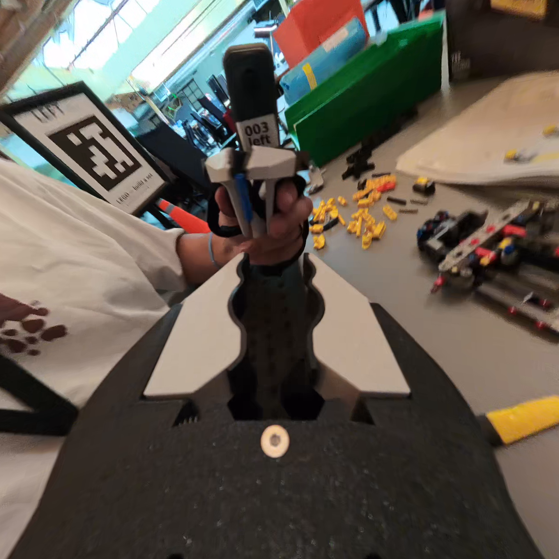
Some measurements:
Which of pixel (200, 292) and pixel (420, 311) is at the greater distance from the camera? Pixel (420, 311).
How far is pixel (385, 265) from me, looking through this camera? 263 millimeters.
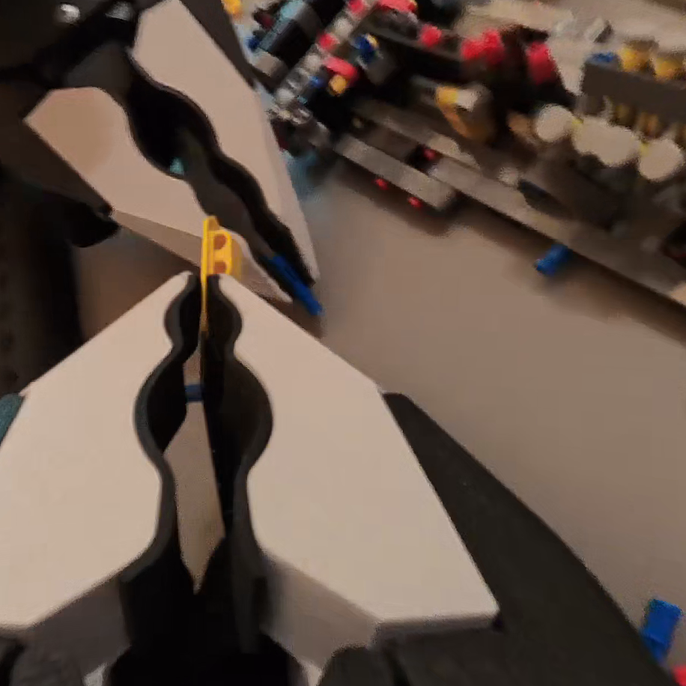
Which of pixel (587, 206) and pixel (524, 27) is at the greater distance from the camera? Pixel (524, 27).
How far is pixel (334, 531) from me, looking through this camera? 75 millimeters.
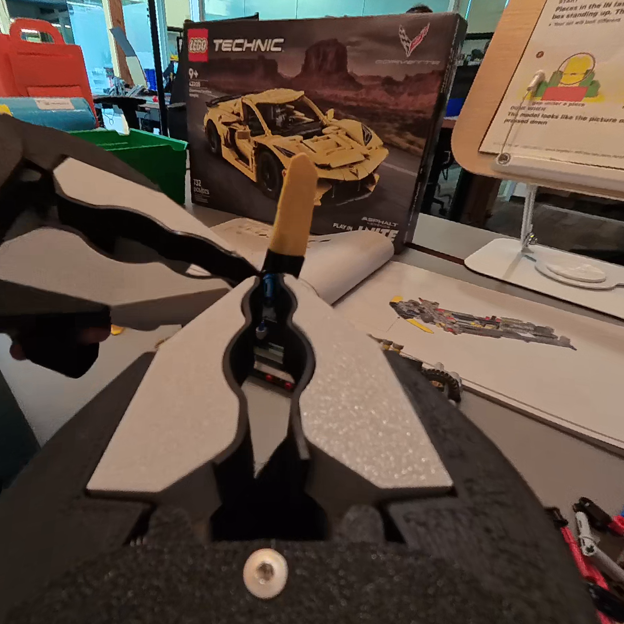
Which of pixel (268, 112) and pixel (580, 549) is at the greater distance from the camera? Pixel (268, 112).
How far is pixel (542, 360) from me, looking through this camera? 345 millimeters.
